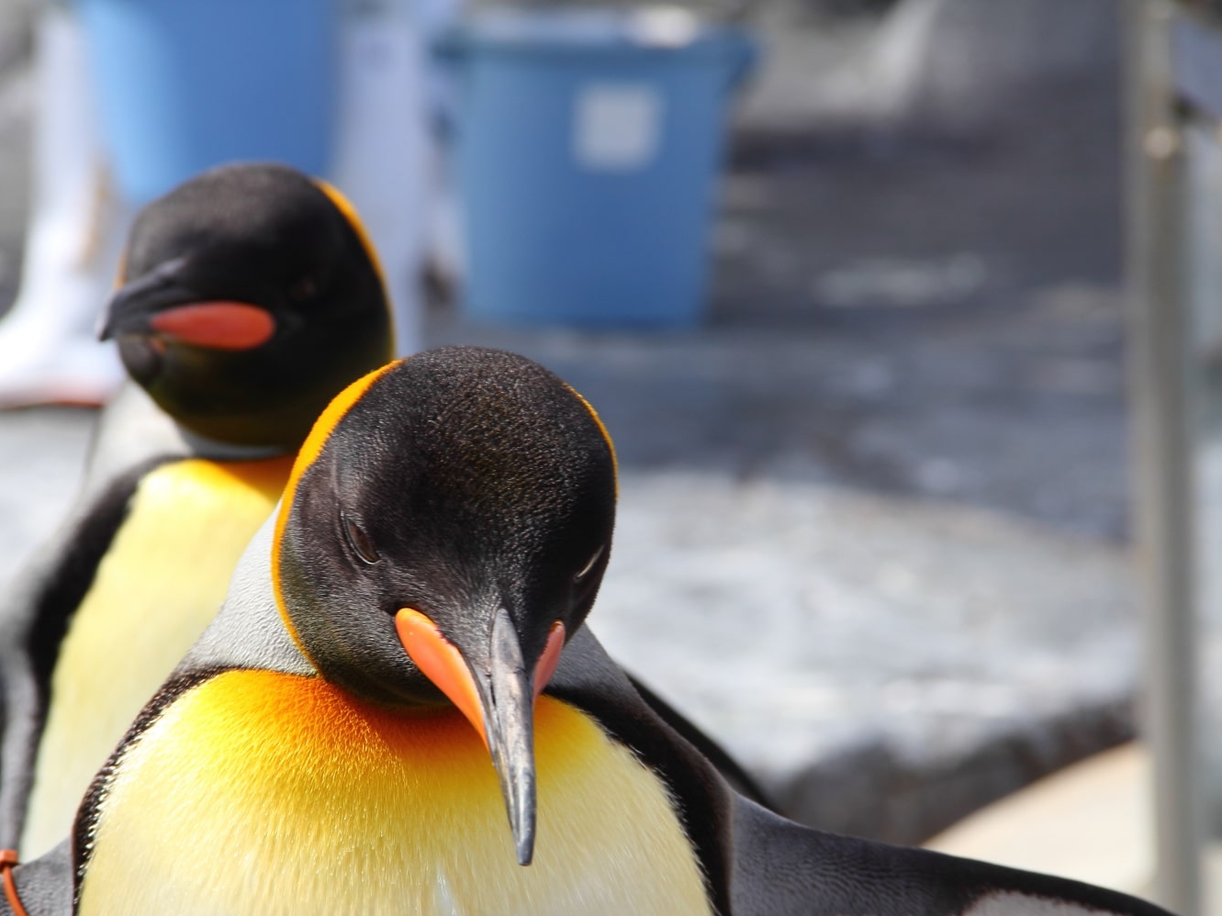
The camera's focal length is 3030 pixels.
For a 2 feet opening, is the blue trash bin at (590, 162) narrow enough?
yes
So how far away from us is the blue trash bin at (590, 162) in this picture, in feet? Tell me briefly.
Looks like 9.3 feet.
